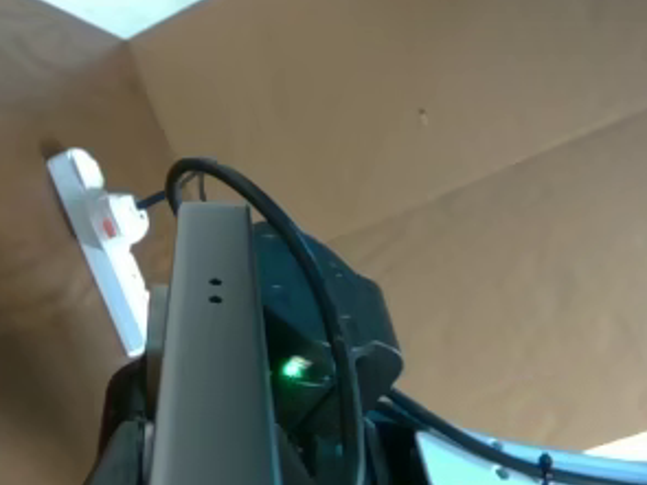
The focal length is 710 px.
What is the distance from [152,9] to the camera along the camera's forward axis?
1.036 metres

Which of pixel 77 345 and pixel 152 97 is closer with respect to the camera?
pixel 77 345

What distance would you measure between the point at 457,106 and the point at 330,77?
184mm

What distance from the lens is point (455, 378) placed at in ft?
3.404

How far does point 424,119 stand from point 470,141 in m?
0.070

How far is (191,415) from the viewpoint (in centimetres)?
8.2

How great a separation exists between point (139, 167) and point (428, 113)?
16.29 inches

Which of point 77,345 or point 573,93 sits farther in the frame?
point 573,93

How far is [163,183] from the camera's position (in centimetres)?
100.1

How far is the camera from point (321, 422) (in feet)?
0.803

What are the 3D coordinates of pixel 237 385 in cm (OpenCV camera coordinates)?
(-1.1, 1.7, 8.8)

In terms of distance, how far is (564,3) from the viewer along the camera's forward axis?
1.001 meters

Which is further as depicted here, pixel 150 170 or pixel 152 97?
pixel 152 97

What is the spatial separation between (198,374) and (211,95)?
3.368 feet

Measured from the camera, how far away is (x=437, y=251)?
1.036 metres

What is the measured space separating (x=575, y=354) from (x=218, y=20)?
70.0 centimetres

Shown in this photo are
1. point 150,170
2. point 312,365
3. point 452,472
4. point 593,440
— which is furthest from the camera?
point 593,440

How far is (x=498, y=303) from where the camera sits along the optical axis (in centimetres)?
103.1

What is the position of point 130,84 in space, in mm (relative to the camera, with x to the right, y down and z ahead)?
(-289, -236, 1028)

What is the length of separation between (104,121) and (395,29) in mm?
441

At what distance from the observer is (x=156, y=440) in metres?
0.078

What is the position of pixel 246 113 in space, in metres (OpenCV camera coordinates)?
(-0.119, -0.196, 1.065)

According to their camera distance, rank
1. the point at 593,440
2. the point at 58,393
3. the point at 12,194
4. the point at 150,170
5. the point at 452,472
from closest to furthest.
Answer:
1. the point at 452,472
2. the point at 58,393
3. the point at 12,194
4. the point at 150,170
5. the point at 593,440
